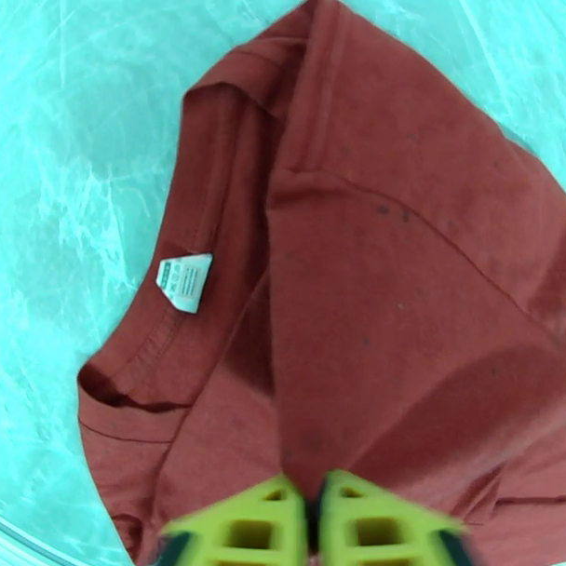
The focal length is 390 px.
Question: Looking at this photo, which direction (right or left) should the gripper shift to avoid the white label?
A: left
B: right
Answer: B

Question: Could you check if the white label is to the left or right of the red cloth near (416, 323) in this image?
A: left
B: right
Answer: A

